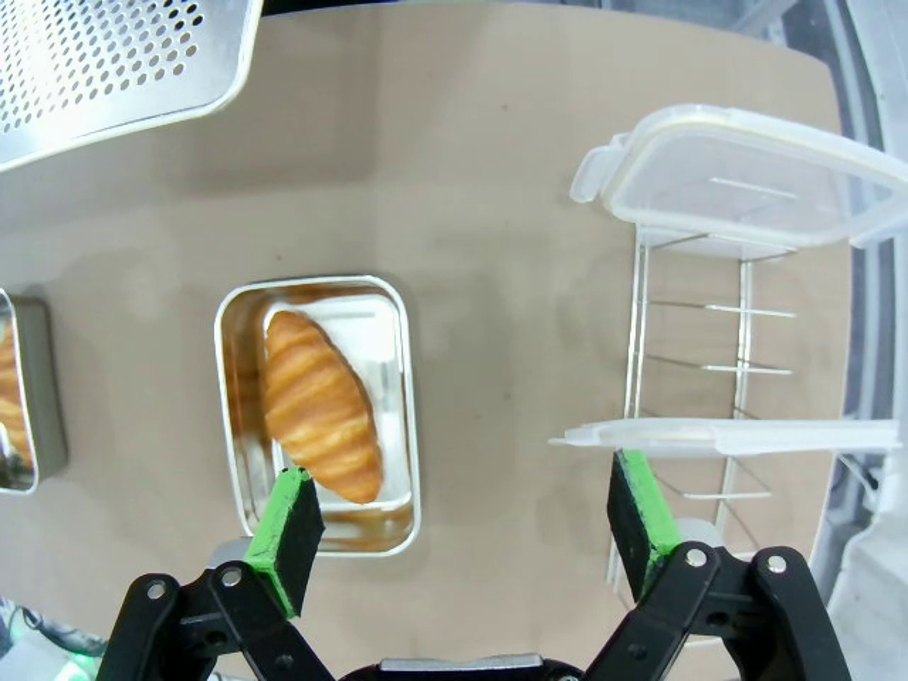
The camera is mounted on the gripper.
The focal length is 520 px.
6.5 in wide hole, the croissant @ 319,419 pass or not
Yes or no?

yes

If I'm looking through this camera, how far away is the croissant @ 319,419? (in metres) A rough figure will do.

The camera is 0.33 m from the croissant @ 319,419.

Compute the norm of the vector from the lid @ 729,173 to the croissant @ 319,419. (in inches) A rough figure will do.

Close to 11 in.

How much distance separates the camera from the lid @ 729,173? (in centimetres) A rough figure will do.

Its depth is about 24 cm.

